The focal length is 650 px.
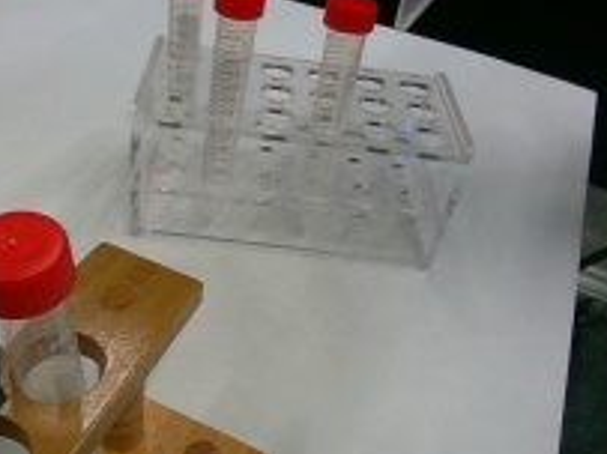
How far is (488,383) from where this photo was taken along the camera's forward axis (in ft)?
0.955

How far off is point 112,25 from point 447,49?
0.915 feet

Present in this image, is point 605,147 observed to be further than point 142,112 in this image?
Yes

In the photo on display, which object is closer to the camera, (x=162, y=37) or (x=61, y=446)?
(x=61, y=446)

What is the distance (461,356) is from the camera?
300 mm

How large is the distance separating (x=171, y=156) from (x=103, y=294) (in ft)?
0.428

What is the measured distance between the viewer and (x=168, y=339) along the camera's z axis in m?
0.178

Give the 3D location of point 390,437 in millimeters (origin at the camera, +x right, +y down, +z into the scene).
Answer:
(34, 83, 259)

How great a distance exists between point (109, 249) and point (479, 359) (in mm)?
184

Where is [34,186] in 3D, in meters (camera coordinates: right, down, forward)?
(-0.146, -0.022, 0.340)

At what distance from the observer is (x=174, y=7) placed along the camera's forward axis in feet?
1.014

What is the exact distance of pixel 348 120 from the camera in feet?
1.022

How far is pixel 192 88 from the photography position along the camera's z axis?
308mm

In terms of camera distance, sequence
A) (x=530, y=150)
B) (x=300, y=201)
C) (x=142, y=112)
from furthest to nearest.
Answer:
(x=530, y=150), (x=300, y=201), (x=142, y=112)

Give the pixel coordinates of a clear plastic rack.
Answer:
(300, 162)

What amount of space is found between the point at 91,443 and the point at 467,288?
0.759 ft

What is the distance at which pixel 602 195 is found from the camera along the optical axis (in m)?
1.444

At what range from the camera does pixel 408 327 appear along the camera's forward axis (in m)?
0.308
